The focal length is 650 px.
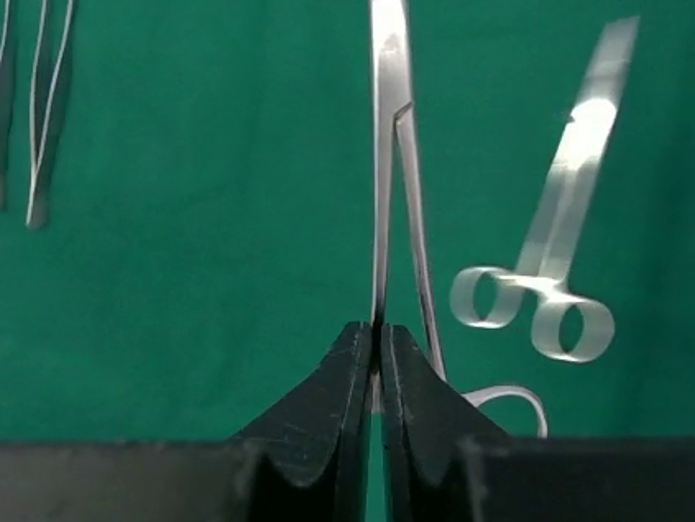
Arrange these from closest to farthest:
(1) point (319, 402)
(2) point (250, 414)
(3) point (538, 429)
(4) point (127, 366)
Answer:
(1) point (319, 402) → (3) point (538, 429) → (2) point (250, 414) → (4) point (127, 366)

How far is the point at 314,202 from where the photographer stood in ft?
0.950

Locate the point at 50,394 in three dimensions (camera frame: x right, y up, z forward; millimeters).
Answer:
(-174, -79, 388)

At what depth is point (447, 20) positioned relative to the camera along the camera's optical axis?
25.2 centimetres

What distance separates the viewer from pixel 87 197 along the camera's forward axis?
0.356 meters

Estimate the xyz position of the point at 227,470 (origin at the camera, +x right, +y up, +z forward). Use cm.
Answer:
(-0.7, -1.2, 3.9)

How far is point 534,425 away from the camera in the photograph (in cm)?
25.4

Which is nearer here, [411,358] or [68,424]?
[411,358]

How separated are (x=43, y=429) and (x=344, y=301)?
0.225m

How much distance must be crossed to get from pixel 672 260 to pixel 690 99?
0.056m

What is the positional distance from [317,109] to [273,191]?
4.3cm

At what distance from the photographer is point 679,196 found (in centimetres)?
22.0

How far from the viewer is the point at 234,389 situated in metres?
0.323

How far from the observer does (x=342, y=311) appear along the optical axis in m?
0.289

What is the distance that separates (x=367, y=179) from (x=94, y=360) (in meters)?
0.197

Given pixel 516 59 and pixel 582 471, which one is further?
pixel 516 59

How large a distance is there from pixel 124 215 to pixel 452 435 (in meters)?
0.298

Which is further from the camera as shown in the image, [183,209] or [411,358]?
[183,209]

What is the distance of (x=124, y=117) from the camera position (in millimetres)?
338

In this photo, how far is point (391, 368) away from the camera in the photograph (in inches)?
4.33

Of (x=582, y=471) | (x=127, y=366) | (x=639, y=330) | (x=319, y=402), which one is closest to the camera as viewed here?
(x=582, y=471)

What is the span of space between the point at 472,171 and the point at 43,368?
0.283m

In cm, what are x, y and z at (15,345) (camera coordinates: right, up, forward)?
(-20.0, -5.1, 39.9)
